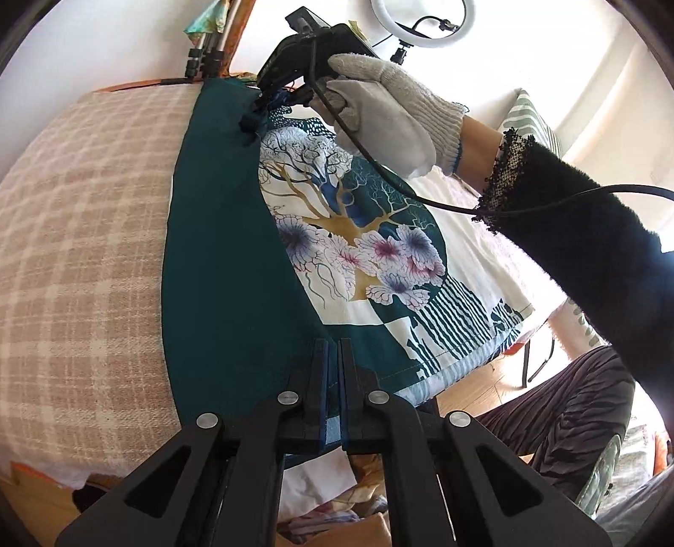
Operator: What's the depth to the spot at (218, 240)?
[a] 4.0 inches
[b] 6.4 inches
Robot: b
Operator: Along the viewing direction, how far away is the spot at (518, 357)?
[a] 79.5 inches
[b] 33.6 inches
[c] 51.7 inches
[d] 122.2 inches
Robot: b
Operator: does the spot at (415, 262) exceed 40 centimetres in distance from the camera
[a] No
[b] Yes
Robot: a
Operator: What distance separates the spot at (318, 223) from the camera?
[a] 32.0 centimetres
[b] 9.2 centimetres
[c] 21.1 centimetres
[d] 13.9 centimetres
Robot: c
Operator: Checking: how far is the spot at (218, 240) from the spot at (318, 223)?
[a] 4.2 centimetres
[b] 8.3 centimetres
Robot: b
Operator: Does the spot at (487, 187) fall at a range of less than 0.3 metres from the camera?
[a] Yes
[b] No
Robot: a
